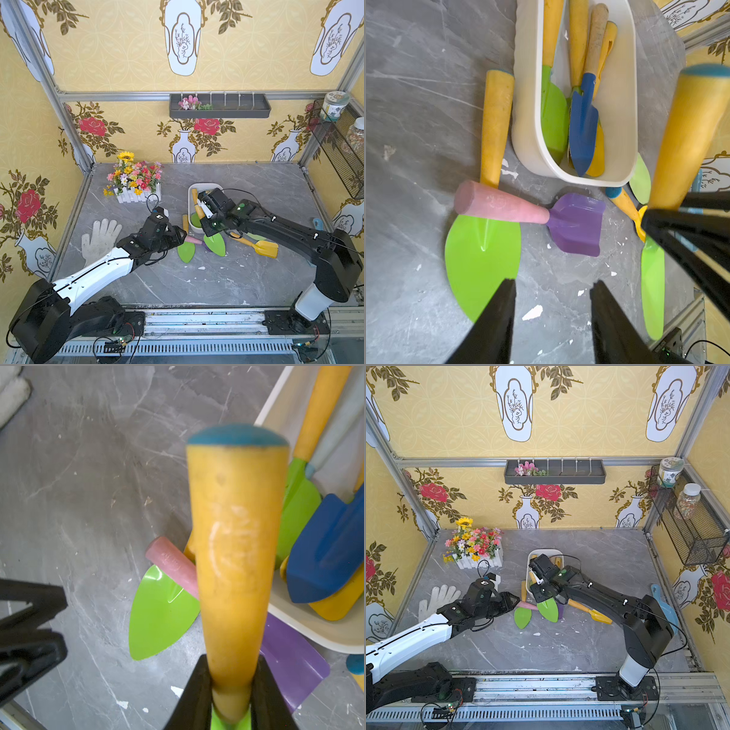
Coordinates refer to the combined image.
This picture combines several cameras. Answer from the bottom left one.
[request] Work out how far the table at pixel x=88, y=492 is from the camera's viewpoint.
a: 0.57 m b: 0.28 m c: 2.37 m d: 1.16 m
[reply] b
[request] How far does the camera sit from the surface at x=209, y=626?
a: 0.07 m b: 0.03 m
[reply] a
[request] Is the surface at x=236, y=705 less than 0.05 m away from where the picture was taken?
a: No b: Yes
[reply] a
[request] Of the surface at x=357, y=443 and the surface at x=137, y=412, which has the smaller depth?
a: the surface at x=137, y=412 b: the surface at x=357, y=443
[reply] b
